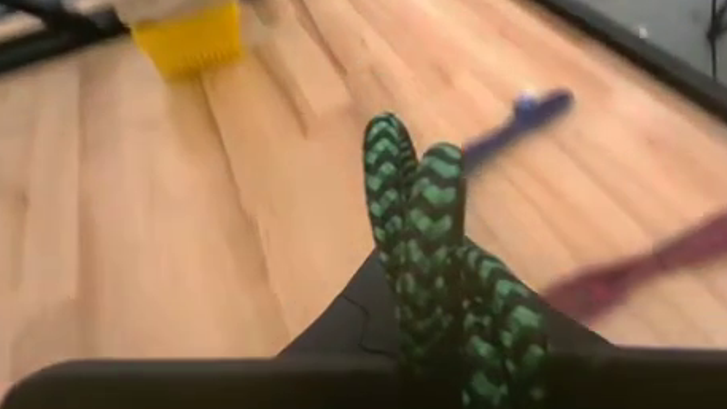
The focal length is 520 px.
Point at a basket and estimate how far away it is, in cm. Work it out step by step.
Position in the image: (193, 42)
Opposite edges: (144, 53), (239, 31)
Span in the image = sqrt((239 - 144)**2 + (53 - 31)**2) = 98 px
Actual span ~ 10.4 cm
Depth = focal length * actual span / span in the image = 520 * 10.4 / 98 = 55.2 cm
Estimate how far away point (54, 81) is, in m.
0.633
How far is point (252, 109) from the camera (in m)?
0.535
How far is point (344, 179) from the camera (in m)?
0.444
